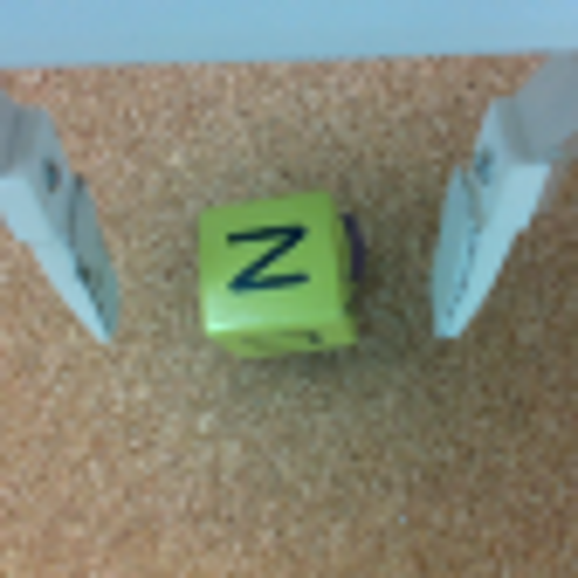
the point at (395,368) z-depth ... 9.1 inches.
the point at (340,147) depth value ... 10.1 inches.
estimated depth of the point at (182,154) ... 10.6 inches.
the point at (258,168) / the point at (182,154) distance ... 1.2 inches.
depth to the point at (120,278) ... 10.3 inches.
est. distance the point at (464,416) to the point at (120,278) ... 5.1 inches.
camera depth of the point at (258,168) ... 10.3 inches.
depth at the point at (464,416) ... 8.8 inches.
